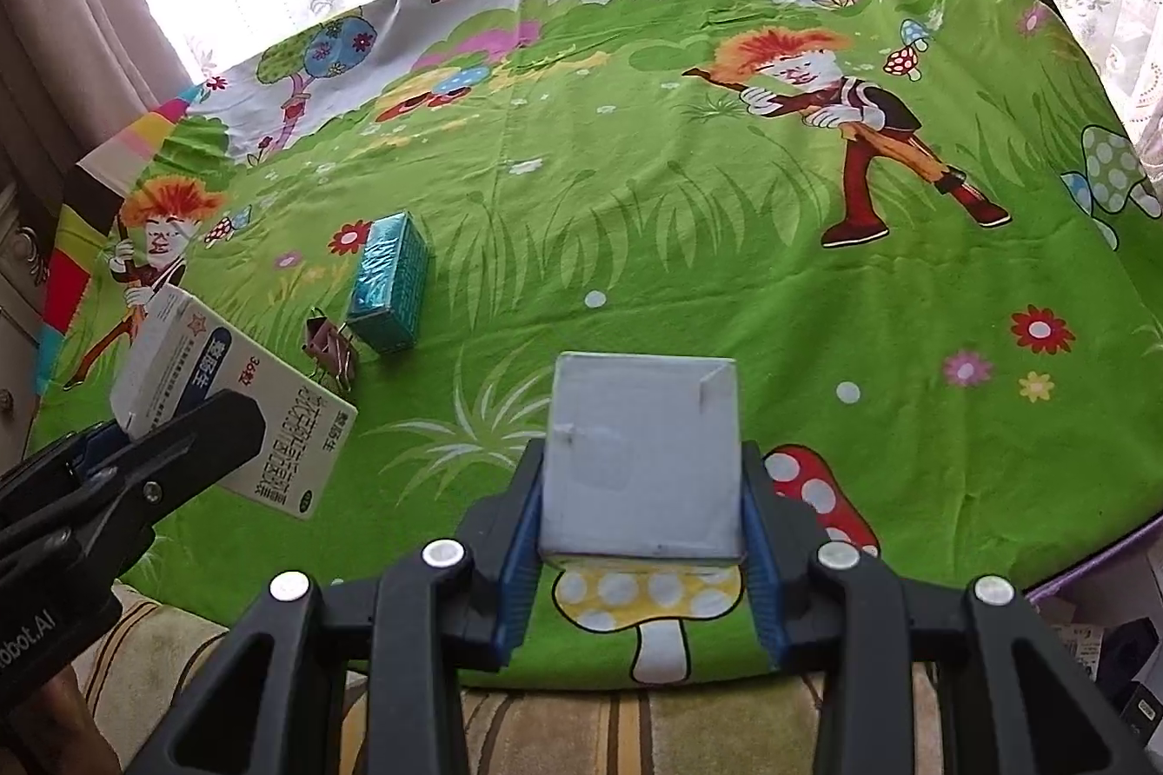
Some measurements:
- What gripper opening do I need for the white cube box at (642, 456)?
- Somewhere near 39 millimeters.
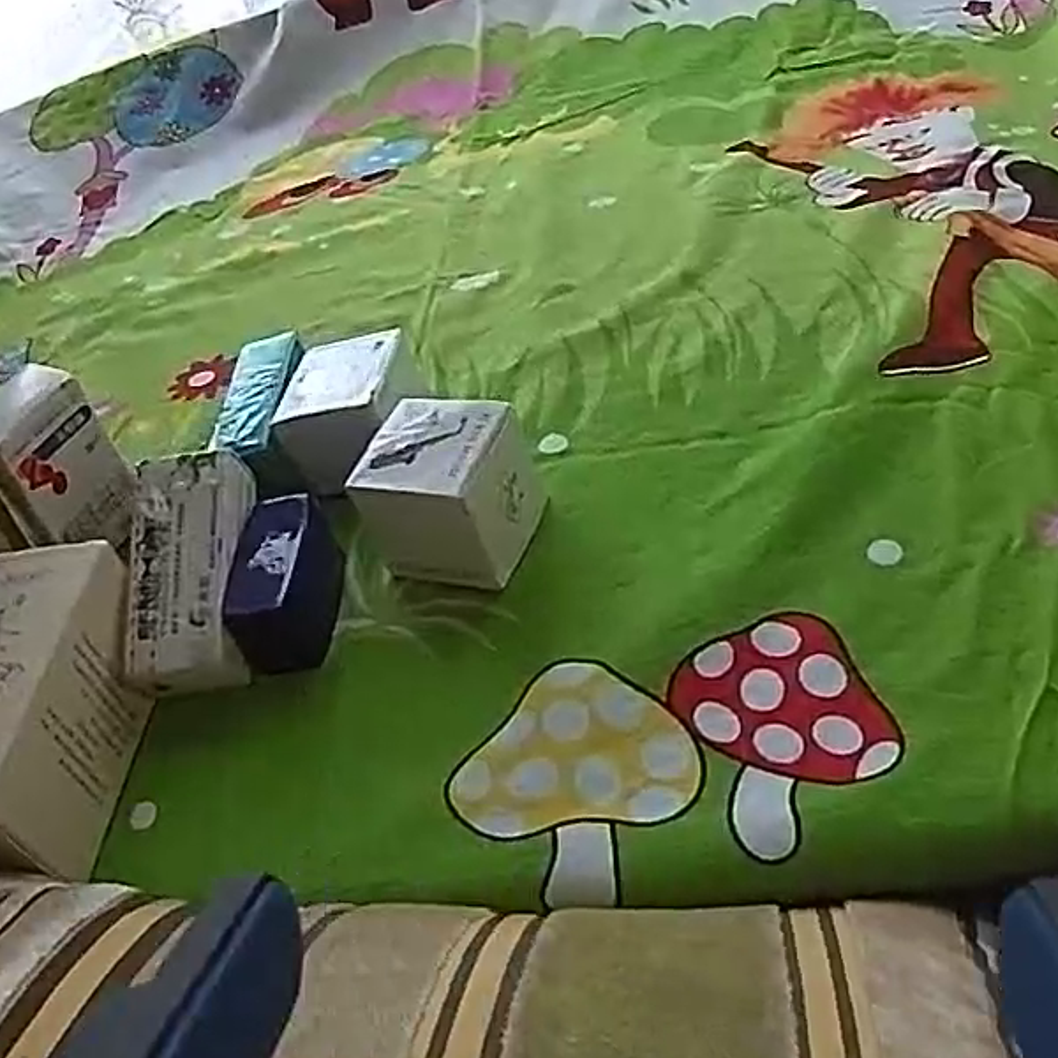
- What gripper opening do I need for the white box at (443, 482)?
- Somewhere near 59 millimeters.
